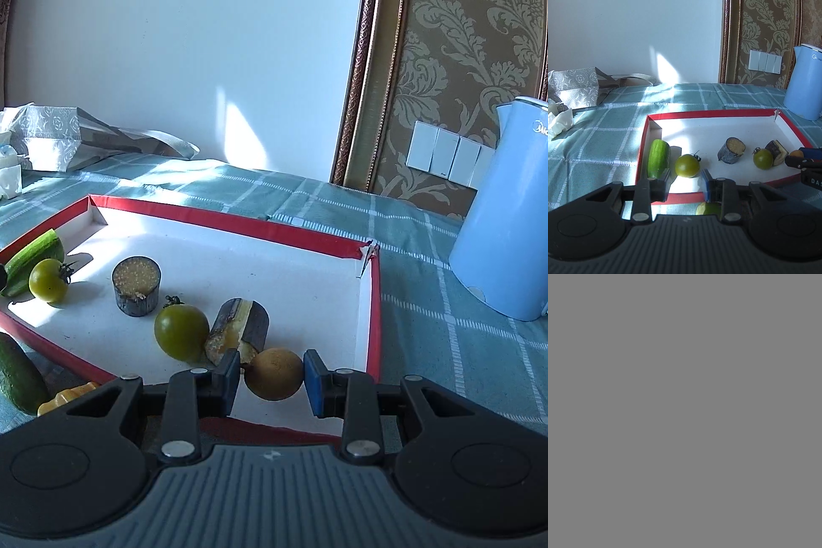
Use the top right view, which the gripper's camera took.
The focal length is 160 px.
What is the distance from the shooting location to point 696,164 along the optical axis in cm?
21.8

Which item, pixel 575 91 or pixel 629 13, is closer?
pixel 575 91

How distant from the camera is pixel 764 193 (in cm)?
8.3

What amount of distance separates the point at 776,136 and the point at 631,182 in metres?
0.307

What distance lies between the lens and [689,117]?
0.331 meters

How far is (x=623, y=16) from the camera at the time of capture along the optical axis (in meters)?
0.491

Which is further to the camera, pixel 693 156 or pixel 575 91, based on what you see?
pixel 575 91

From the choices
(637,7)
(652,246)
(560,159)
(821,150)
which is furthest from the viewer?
(637,7)

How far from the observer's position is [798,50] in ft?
1.117

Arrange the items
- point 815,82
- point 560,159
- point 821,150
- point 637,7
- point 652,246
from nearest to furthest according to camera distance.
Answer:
point 652,246, point 821,150, point 560,159, point 815,82, point 637,7

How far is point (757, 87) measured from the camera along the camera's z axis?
1.800ft

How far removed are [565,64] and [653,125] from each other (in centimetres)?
71.0

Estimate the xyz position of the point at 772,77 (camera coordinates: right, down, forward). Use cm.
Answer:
(40.9, -28.0, 61.7)

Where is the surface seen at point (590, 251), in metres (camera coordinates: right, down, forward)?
(-0.033, 0.040, 0.036)

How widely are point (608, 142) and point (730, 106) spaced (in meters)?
0.324

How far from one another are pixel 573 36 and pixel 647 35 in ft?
1.294

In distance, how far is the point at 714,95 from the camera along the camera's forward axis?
0.478 meters

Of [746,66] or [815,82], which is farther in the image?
[746,66]

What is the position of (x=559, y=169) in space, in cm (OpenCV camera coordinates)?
(-24.1, 6.4, 22.6)

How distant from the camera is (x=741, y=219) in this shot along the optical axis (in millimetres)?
58

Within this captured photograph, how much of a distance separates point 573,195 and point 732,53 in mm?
670

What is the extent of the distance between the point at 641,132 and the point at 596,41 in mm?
582

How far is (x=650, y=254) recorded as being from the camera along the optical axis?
4.0 centimetres
